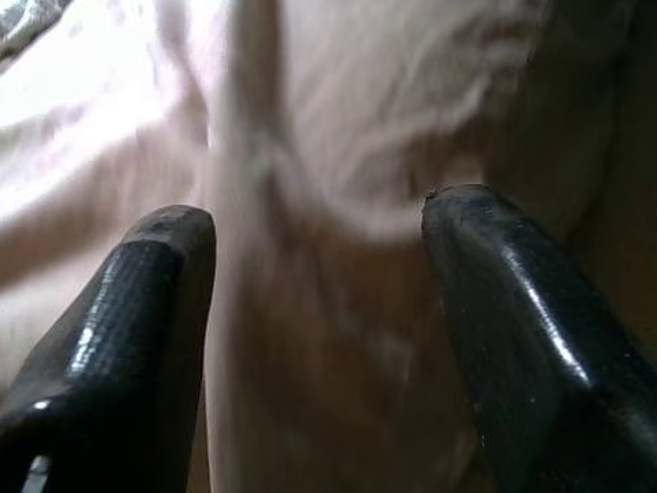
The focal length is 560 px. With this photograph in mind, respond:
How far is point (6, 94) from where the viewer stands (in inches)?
12.43

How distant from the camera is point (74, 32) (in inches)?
13.72

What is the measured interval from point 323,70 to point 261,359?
13.0 centimetres

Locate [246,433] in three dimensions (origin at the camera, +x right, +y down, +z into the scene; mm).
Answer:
(-21, 47, 136)

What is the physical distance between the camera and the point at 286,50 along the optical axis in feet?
0.80

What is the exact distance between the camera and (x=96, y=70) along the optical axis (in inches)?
11.81

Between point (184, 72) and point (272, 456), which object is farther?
point (184, 72)

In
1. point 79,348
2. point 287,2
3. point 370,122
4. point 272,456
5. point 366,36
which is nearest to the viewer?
point 79,348

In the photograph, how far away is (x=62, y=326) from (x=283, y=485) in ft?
0.31

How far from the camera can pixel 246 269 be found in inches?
5.98

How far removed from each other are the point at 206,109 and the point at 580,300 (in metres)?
0.18

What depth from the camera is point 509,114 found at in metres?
0.21

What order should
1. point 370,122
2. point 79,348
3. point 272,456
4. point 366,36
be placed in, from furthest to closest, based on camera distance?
point 366,36, point 370,122, point 272,456, point 79,348

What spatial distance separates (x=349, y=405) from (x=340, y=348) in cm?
1.6

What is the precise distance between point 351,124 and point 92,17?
252mm

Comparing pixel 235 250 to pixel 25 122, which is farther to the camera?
pixel 25 122

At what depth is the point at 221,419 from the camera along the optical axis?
135 mm

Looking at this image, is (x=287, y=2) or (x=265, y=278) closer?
(x=265, y=278)

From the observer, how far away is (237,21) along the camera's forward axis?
0.869 feet

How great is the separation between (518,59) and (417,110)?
56 mm

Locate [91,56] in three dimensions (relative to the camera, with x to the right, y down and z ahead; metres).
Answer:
(-0.138, -0.110, 0.315)

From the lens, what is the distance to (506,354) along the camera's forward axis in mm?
69

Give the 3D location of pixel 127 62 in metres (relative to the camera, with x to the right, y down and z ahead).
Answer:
(-0.110, -0.100, 0.295)
